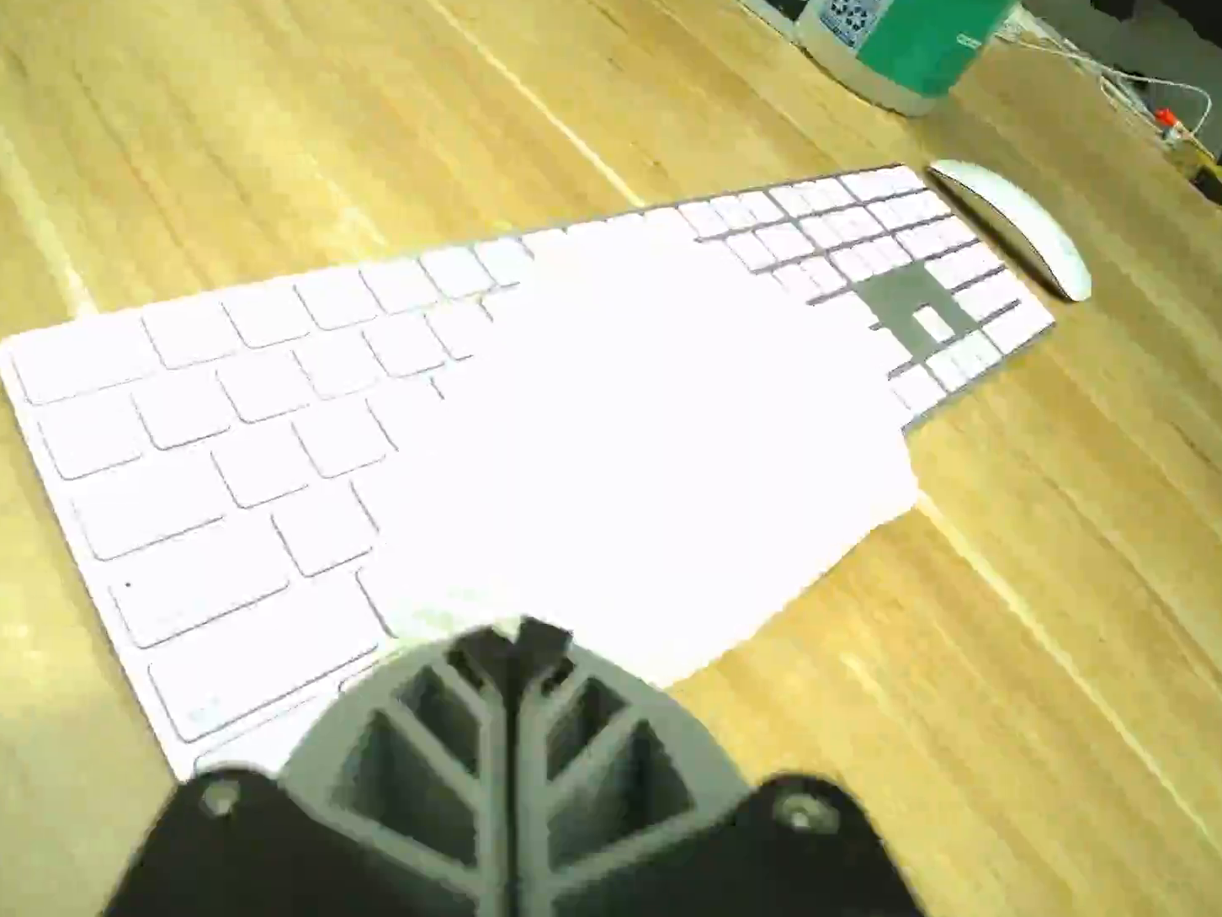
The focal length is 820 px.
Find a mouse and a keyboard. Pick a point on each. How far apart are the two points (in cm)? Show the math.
Mouse: pixel (987, 198), depth ≈ 41.8 cm
Keyboard: pixel (217, 442), depth ≈ 16.8 cm
Gap across the image ≈ 33.8 cm
Depth gap = 41.8 - 16.8 = 25.0 cm
Straight-line distance = √(gap across the image² + depth gap²) = √(33.8² + 25.0²) = 42.0 cm
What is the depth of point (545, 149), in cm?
30.7
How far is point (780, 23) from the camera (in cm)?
52.7
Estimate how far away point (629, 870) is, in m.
0.07
